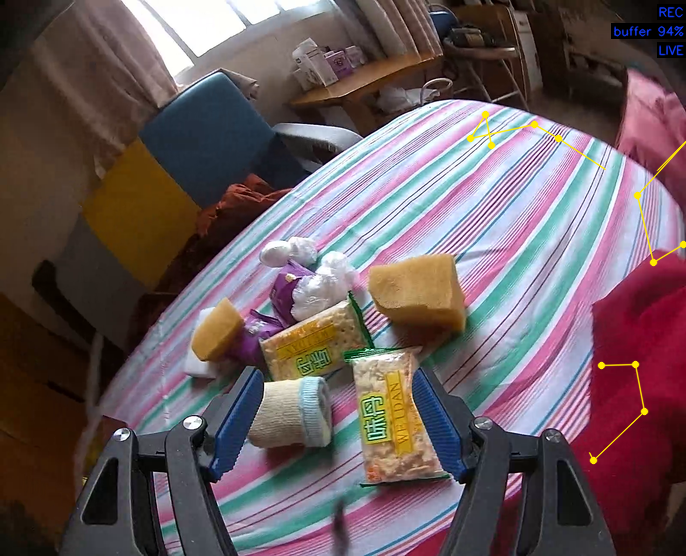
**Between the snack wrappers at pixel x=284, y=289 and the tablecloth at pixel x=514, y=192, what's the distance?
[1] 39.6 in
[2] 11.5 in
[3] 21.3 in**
2

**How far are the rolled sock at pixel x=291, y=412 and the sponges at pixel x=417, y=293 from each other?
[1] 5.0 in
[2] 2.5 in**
1

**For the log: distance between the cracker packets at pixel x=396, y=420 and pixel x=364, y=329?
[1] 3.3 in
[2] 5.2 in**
1

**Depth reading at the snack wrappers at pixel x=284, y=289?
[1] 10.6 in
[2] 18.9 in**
1

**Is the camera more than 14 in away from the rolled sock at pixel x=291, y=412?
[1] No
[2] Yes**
1

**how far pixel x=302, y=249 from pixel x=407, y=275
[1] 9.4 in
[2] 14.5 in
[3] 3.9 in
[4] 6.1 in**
4

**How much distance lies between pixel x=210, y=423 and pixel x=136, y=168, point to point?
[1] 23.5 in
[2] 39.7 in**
2

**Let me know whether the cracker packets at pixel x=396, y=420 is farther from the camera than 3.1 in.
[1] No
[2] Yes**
2

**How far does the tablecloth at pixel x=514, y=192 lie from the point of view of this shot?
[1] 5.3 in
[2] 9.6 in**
2

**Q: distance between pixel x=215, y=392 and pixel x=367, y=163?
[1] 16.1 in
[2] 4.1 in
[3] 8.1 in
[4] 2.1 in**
1

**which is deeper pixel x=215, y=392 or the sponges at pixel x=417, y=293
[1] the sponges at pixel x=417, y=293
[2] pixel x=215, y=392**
2

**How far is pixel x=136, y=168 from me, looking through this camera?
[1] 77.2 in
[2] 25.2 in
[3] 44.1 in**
2

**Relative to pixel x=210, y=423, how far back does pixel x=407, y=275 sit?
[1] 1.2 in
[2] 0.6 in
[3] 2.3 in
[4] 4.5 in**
4

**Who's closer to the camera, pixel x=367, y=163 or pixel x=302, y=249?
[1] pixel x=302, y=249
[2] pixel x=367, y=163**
1

